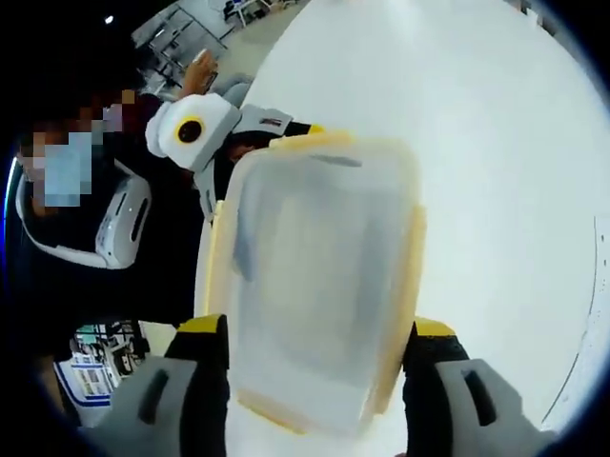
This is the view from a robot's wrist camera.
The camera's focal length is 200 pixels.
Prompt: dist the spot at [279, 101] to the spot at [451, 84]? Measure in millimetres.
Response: 254

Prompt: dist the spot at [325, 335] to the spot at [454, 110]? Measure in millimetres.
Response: 281

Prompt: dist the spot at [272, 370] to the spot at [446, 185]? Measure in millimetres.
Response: 267

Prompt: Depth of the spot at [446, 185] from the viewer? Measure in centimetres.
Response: 15

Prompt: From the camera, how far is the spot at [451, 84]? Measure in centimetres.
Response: 16

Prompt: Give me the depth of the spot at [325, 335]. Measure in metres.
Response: 0.17

